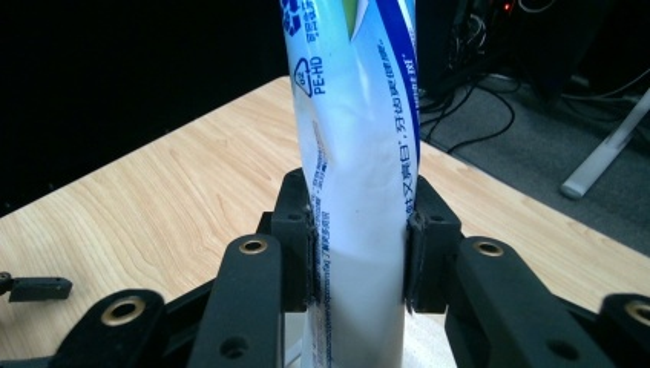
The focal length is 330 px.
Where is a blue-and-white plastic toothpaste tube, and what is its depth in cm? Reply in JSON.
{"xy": [348, 37], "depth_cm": 6.9}
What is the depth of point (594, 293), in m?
0.282
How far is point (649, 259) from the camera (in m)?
0.303
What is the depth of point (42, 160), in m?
0.526
